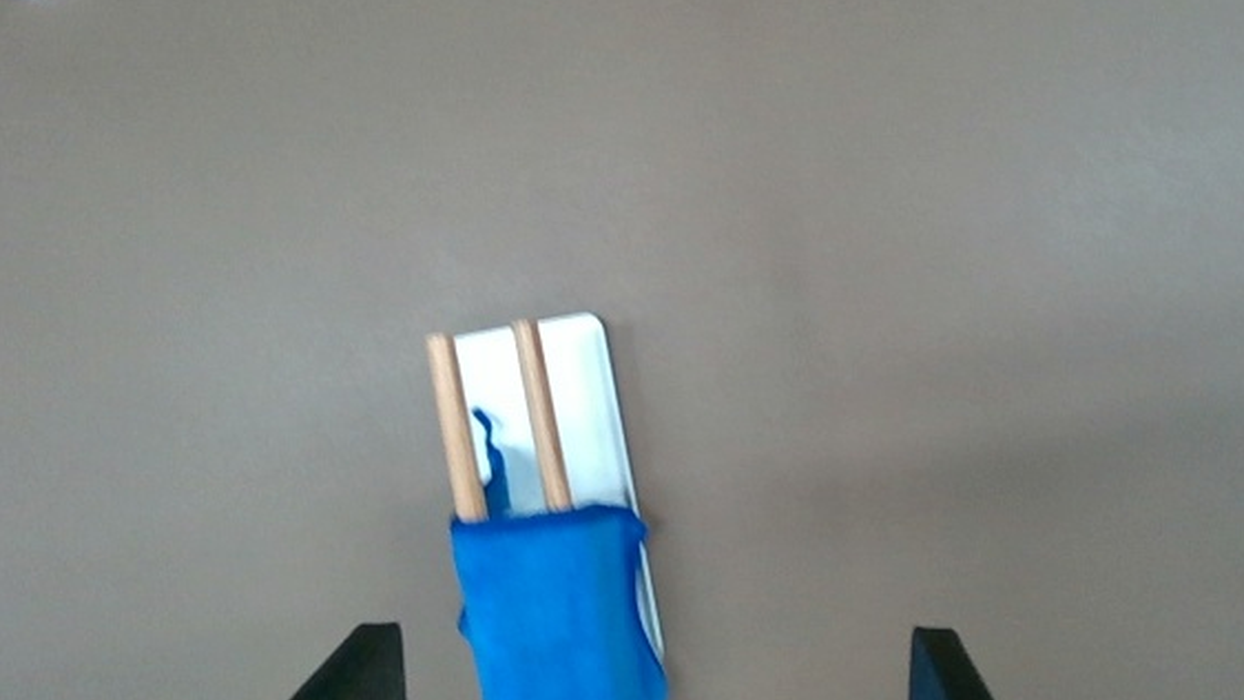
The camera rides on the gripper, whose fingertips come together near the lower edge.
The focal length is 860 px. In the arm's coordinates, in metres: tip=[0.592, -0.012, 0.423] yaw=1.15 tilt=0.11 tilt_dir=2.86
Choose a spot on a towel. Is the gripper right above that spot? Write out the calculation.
Towel: at (561, 645)
Where the gripper would land: (708, 461)
Gap right in the image: about -0.082 m
Gap up in the image: about -0.091 m
Image right, in the arm's axes = (cos(yaw), sin(yaw)) = (cos(1.15), sin(1.15)) = (0.408, 0.913)
Image up, in the arm's axes = (-sin(yaw), cos(yaw)) = (-0.913, 0.408)
Move = gap right * image right + gap up * image up = -0.082 * (0.408, 0.913) + (-0.091) * (-0.913, 0.408) = (0.050, -0.112) m
New position = tip + move = (0.592, -0.012) + (0.050, -0.112) = (0.642, -0.124) m
Length of the move = sqrt(0.050^2 + (-0.112)^2) = 0.123 m
Lined up (within 0.02 m)? 0.123 >= 0.02, so no
